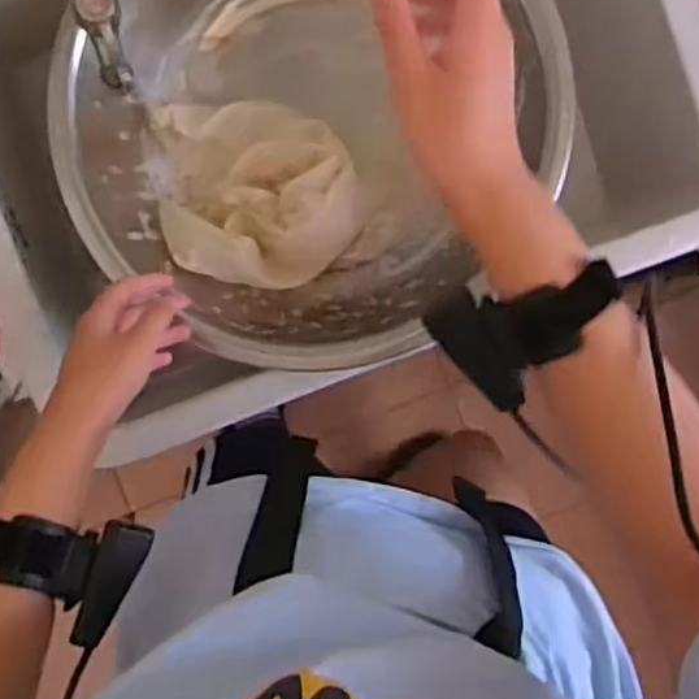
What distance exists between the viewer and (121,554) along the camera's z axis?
0.50 metres

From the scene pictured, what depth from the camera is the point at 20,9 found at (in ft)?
2.05

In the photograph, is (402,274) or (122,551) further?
(402,274)

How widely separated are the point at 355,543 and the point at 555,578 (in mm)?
160

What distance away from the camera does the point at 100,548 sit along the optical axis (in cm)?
49.3

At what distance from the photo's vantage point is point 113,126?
27.05 inches

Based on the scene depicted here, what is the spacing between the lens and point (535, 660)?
1.623ft

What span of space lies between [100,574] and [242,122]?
15.37 inches

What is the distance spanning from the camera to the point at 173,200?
71.2 centimetres

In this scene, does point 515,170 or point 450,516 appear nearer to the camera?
point 515,170

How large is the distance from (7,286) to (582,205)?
1.924ft

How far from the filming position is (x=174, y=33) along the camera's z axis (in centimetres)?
63.3

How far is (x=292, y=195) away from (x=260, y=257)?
2.35 inches

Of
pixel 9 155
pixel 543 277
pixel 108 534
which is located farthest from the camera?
pixel 9 155

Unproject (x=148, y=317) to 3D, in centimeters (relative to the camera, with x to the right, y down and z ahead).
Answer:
(-13.1, -2.2, 55.2)

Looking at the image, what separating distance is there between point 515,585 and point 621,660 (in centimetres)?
8.8

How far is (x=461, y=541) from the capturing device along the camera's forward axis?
0.57 metres

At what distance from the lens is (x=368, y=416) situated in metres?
1.55

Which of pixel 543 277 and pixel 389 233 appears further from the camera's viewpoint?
pixel 389 233

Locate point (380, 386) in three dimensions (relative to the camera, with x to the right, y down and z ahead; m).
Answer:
(0.056, 0.065, 1.528)

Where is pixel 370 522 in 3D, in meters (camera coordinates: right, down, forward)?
(0.015, 0.117, 0.577)

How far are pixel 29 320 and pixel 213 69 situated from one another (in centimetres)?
27.3

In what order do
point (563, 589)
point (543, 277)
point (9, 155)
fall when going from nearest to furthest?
point (543, 277) < point (563, 589) < point (9, 155)
